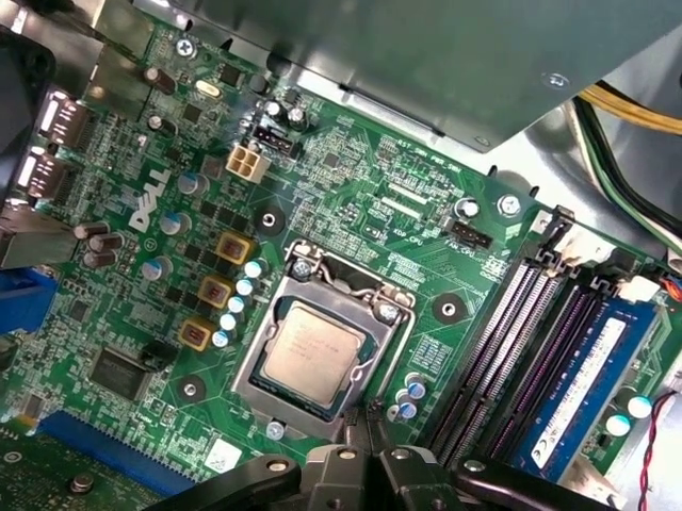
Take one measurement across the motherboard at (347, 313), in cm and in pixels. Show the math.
Physical span: about 22.9 cm
Opposite edges: (76, 249), (658, 387)
Apparent span = sqrt((658 - 76)^2 + (387 - 249)^2) = 598 px
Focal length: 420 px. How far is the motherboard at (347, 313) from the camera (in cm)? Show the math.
Distance = focal length * physical span / apparent span = 420 * 22.9 / 598 = 16.1 cm
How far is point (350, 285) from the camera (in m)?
0.157
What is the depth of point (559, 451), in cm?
13.2
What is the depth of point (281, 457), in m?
0.100
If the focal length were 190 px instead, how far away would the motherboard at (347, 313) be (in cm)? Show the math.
Distance = focal length * physical span / apparent span = 190 * 22.9 / 598 = 7.3 cm
